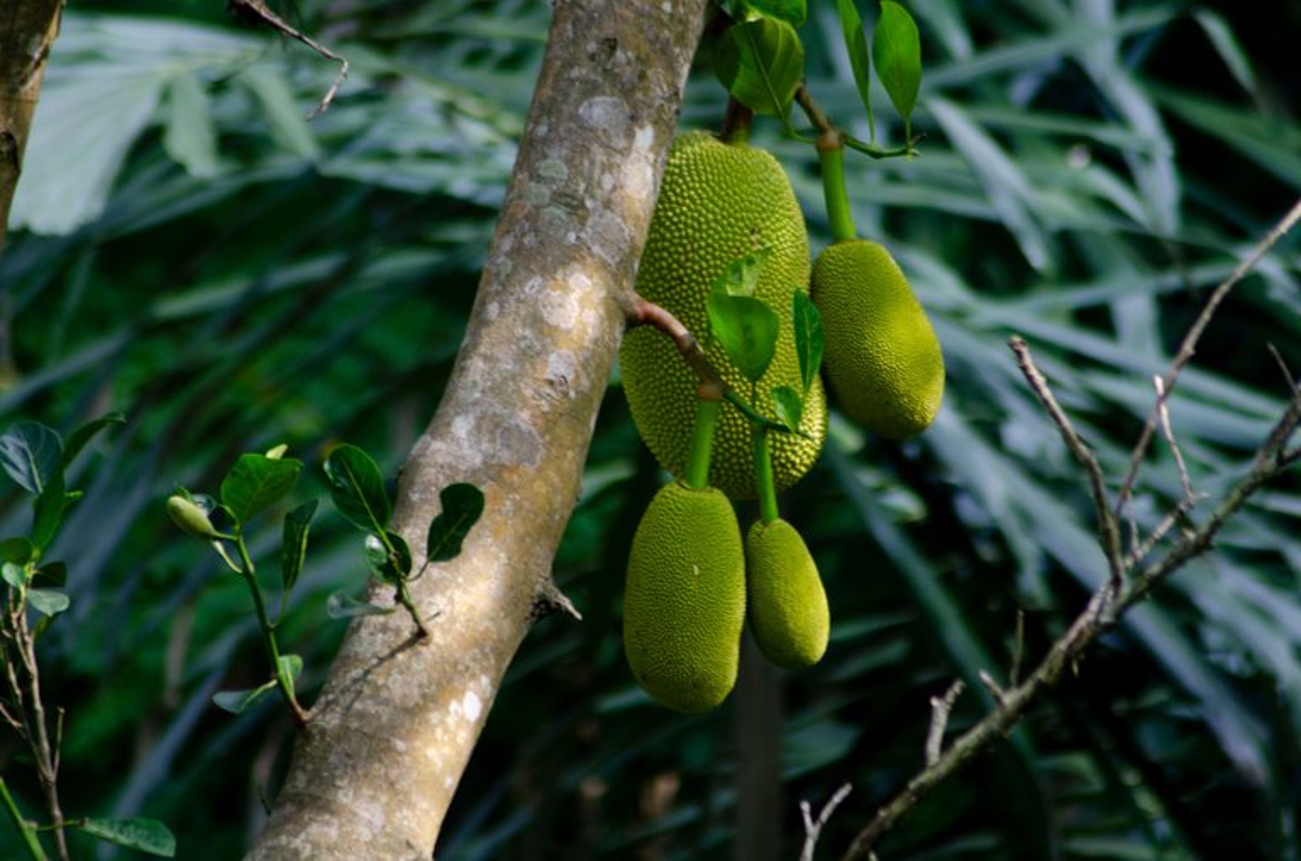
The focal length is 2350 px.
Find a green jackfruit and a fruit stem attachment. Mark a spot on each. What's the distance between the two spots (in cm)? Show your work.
Green jackfruit: at (683, 282), depth ≈ 209.8 cm
Fruit stem attachment: at (835, 187), depth ≈ 217.8 cm
Offset across the image ≈ 17.0 cm
Depth offset = 217.8 - 209.8 = 8.0 cm
Total distance = √(offset across the image² + depth offset²) = √(17.0² + 8.0²) = 18.8 cm
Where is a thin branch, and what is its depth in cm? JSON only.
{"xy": [1079, 455], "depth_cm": 203.8}
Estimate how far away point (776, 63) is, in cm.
202.9
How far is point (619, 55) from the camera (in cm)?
191.3
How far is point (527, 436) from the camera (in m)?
1.789
